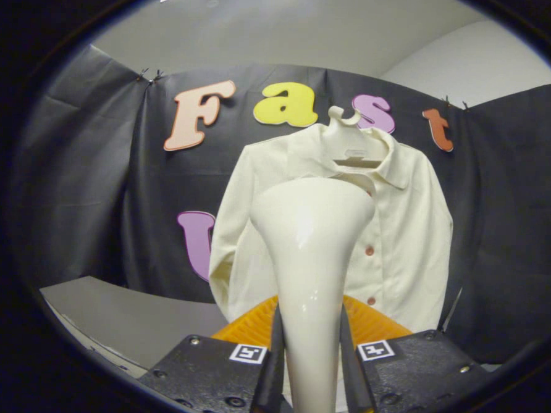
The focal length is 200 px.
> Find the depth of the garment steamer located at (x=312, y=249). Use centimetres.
10.9 cm.
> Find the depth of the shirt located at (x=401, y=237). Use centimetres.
27.9 cm.
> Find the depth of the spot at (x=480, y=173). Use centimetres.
59.3 cm.
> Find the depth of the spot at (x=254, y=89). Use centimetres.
66.2 cm.
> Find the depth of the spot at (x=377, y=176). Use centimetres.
28.8 cm.
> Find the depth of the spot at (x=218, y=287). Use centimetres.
28.1 cm.
